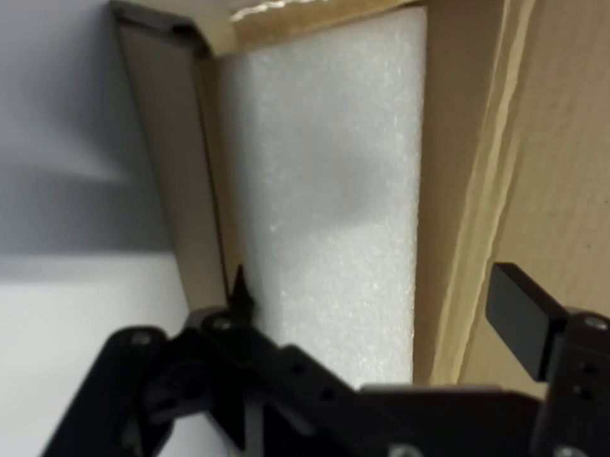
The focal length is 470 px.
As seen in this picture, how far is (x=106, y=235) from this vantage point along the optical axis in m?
0.14

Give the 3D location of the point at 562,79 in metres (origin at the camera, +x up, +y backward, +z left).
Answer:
(0.059, -0.190, -0.102)

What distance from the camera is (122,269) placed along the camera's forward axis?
152mm

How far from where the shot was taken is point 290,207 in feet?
0.43

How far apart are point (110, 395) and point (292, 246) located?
64 millimetres

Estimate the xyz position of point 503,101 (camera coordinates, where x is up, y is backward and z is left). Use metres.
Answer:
(0.052, -0.197, -0.082)

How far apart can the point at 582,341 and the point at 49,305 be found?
14.6cm

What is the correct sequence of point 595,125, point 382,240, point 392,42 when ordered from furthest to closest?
point 595,125 > point 382,240 > point 392,42

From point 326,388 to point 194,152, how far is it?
0.07 metres

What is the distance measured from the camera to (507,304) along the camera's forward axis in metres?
0.15

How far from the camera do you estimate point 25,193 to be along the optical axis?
12.6cm

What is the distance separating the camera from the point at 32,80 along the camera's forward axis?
0.12m

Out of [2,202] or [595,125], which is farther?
[595,125]

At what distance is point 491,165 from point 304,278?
0.368ft

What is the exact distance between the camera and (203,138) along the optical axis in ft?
0.38

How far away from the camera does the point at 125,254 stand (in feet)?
0.49

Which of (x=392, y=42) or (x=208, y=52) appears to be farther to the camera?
(x=392, y=42)
